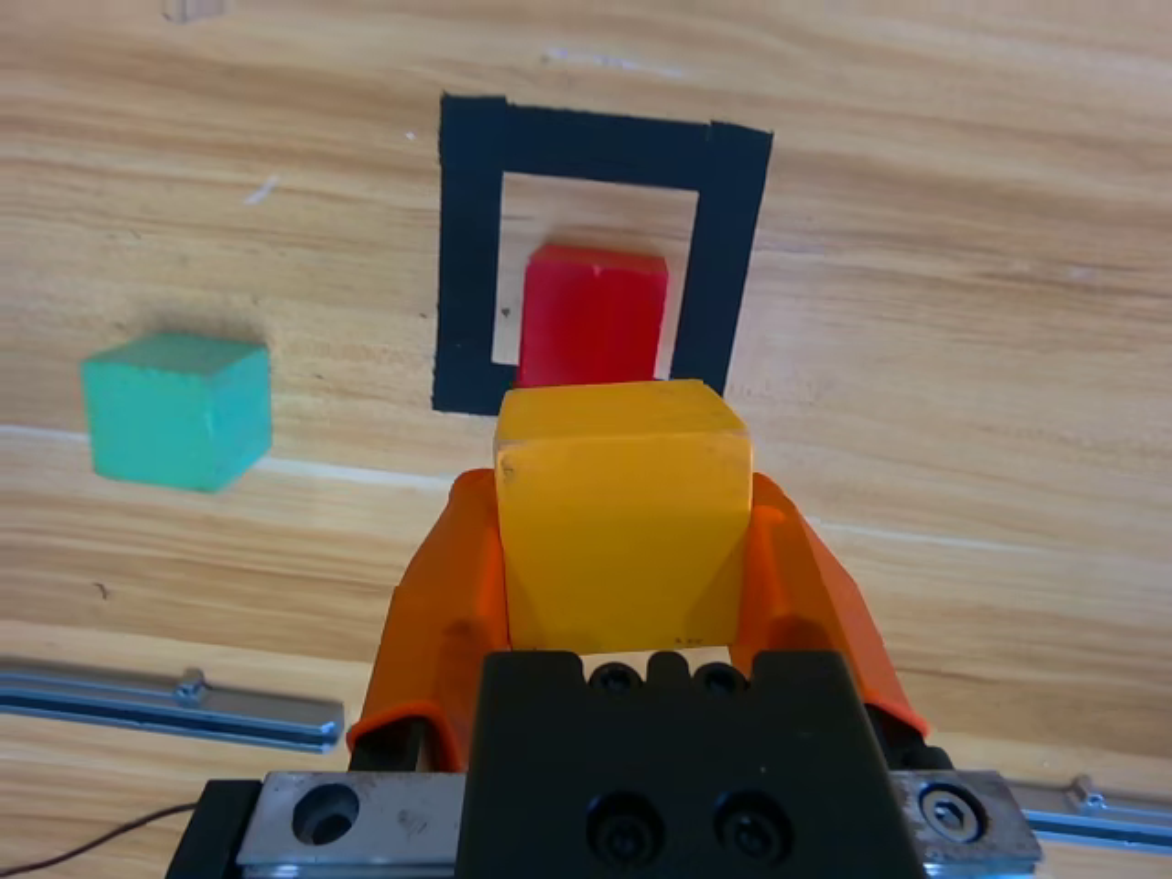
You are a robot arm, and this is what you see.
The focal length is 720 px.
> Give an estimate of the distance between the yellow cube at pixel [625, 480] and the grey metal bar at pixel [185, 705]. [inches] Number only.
11.0
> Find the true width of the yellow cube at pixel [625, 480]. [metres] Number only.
0.041
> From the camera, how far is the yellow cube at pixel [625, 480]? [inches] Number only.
4.5
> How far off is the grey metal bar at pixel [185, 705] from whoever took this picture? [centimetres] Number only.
30.3
